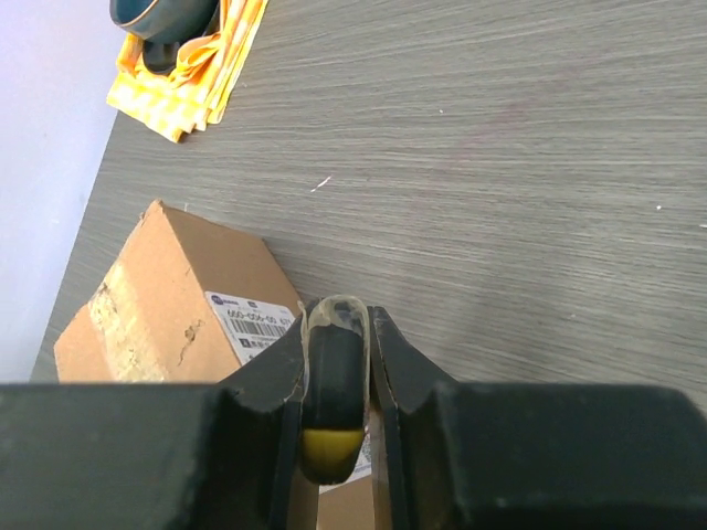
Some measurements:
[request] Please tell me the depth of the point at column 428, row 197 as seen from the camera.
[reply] 302 mm
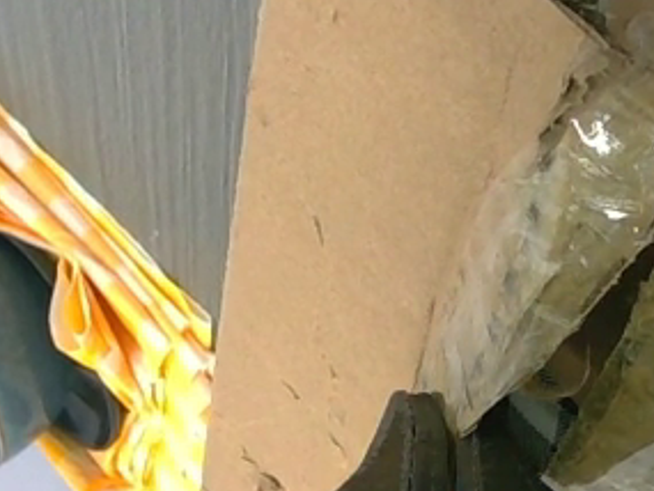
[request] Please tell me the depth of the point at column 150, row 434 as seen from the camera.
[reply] 537 mm
